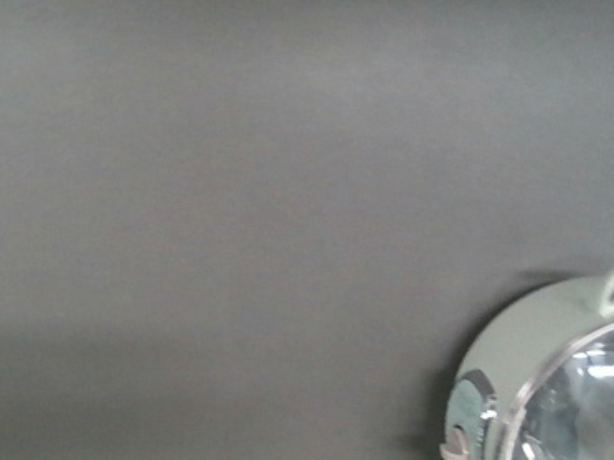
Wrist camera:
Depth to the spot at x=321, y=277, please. Roughly 57 cm.
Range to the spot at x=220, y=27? The camera is 55 cm from the spot at x=220, y=27.
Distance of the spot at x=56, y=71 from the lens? Its depth is about 54 cm.
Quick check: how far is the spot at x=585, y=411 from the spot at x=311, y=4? 43 cm or so.
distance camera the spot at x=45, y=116 I'd estimate 54 cm.
